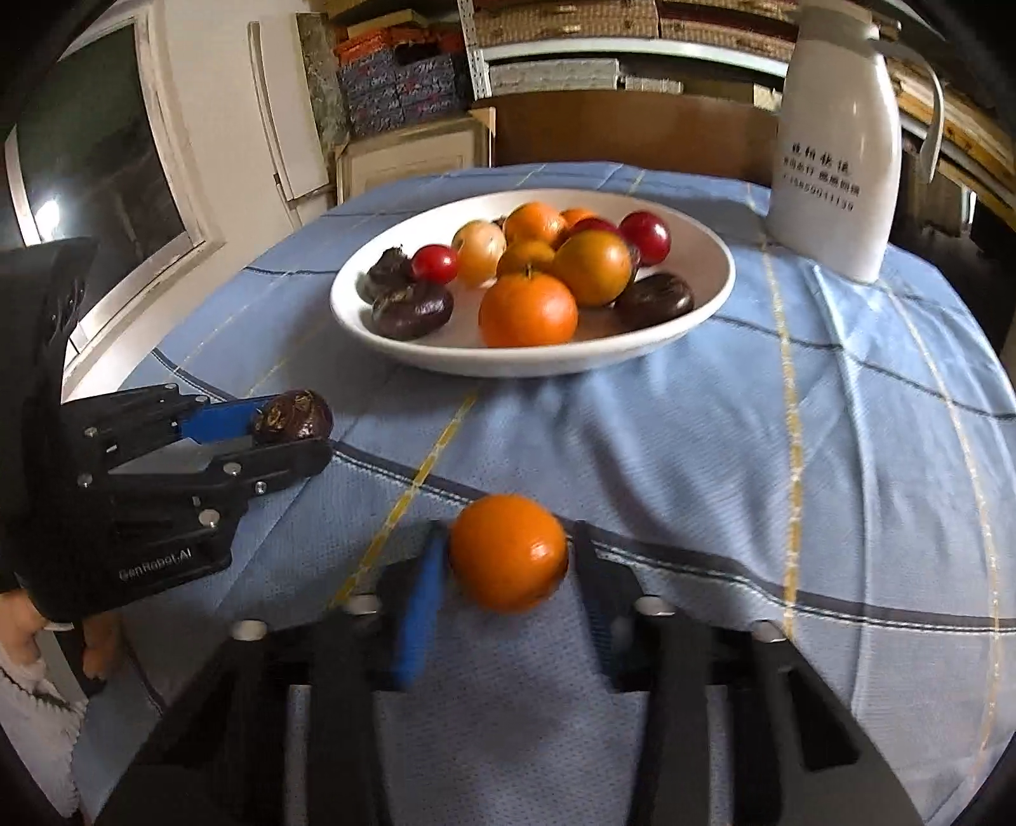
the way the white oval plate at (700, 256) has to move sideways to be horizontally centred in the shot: left.
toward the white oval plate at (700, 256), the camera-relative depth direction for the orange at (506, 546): farther
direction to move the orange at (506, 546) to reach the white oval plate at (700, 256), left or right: right
